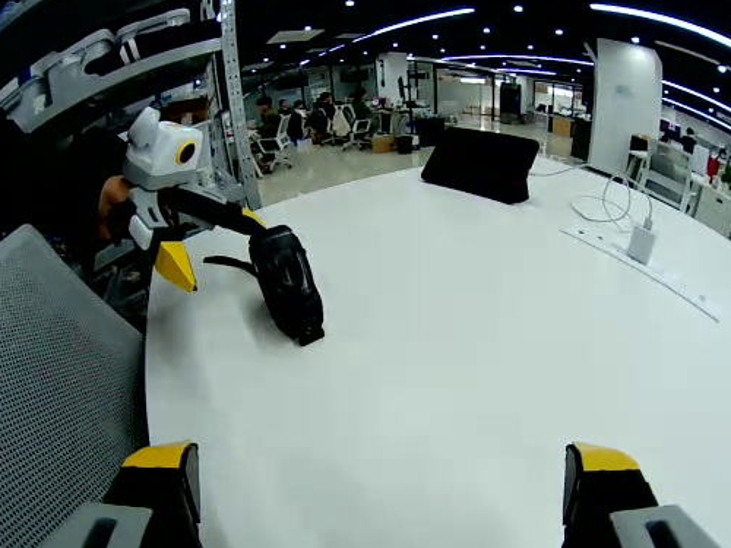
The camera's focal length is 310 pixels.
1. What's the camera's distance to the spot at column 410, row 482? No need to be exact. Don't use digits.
fifteen centimetres
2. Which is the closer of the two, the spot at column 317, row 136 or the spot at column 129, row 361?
the spot at column 129, row 361
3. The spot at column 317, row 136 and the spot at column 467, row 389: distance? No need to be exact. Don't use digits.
five hundred fifty-five centimetres
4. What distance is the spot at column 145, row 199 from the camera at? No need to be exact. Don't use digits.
twenty-four centimetres
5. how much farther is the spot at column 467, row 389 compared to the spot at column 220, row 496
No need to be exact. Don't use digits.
six centimetres
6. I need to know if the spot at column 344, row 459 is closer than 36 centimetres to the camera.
yes
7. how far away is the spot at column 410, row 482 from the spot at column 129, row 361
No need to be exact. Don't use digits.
thirty-one centimetres
